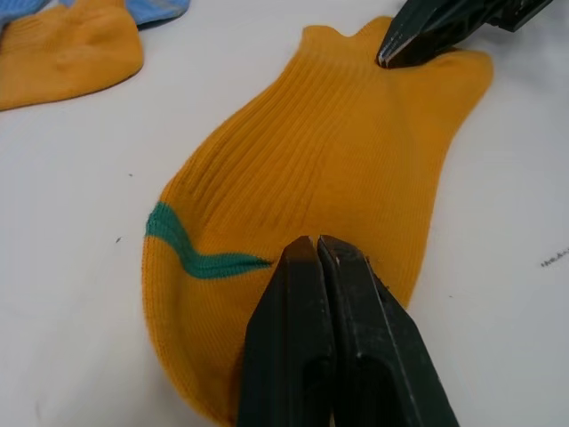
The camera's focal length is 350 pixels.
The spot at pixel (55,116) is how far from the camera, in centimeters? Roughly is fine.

15 centimeters

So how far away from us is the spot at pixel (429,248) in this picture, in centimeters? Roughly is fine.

11 centimeters

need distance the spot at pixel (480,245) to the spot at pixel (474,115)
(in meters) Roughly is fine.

0.07 meters

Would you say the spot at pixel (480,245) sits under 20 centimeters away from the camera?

yes

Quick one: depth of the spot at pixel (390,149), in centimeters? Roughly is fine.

13 centimeters

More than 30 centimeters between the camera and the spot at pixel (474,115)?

no

